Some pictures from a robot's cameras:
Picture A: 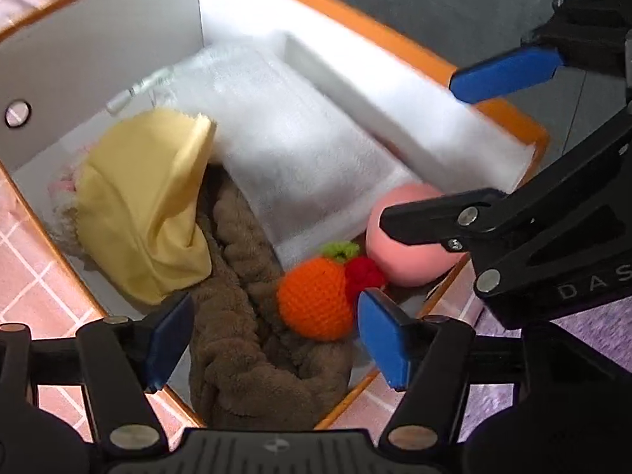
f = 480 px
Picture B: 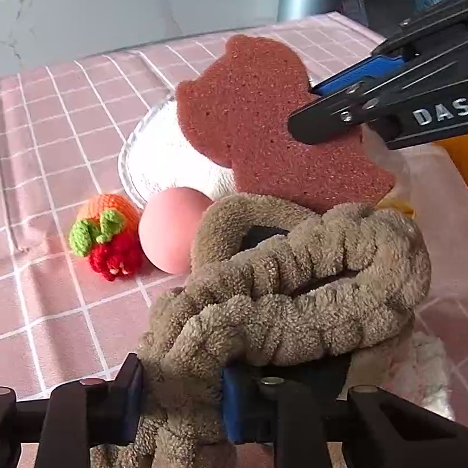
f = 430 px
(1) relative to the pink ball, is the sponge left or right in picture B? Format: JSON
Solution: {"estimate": "right"}
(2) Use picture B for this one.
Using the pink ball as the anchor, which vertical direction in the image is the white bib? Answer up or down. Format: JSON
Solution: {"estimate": "up"}
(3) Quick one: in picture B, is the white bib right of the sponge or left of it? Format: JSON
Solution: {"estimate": "left"}
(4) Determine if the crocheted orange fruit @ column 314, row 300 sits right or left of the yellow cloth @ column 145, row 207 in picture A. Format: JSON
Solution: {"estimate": "right"}
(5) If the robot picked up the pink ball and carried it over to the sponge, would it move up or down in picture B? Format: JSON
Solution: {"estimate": "up"}
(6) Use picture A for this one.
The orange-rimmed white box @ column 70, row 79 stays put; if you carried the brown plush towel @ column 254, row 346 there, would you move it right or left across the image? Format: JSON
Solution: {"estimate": "left"}
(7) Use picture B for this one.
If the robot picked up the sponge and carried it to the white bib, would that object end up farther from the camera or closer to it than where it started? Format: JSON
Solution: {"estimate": "farther"}
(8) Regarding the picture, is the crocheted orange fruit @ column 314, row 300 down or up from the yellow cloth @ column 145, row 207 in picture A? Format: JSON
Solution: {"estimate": "down"}
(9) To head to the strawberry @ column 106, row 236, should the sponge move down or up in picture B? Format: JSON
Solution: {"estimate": "down"}
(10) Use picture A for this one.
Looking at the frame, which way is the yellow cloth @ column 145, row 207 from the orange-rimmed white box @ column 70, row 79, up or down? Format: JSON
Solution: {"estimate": "down"}
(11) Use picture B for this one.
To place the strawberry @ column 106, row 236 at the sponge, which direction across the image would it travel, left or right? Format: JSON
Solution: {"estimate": "right"}
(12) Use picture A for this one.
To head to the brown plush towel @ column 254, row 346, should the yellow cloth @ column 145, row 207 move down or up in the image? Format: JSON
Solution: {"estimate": "down"}
